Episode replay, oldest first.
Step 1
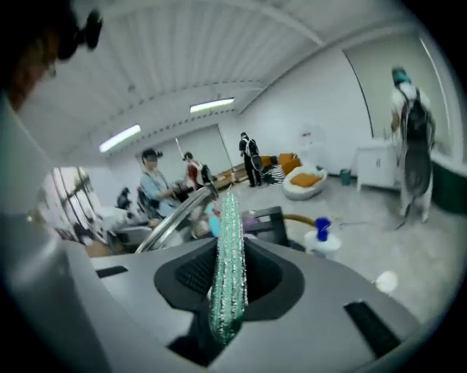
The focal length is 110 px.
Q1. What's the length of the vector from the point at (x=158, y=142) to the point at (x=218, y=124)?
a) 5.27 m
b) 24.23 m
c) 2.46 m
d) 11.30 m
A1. c

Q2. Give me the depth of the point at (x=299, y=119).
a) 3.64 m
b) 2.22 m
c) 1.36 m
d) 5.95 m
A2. b

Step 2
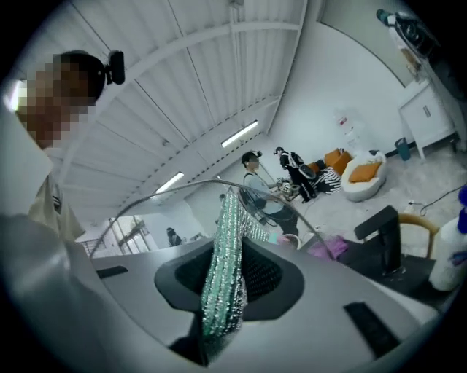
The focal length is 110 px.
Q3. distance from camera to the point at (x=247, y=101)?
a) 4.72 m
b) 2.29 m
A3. b

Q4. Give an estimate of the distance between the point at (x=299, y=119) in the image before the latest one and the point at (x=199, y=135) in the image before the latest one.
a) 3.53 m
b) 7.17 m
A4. a

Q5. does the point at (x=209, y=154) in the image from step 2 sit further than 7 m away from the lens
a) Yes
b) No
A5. b

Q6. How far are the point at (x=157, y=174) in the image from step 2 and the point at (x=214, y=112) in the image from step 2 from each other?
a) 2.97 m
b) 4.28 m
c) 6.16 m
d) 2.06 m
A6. d

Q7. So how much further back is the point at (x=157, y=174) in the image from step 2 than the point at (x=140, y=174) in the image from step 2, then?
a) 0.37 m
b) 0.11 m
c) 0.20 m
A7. a

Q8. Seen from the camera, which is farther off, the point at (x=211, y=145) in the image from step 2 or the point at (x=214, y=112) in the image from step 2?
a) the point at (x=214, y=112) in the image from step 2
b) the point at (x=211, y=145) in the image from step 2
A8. b

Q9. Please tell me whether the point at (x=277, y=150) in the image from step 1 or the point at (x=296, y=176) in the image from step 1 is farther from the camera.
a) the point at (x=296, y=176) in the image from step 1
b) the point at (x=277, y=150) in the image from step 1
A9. b

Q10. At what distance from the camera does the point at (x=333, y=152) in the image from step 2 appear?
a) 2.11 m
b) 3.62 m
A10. a

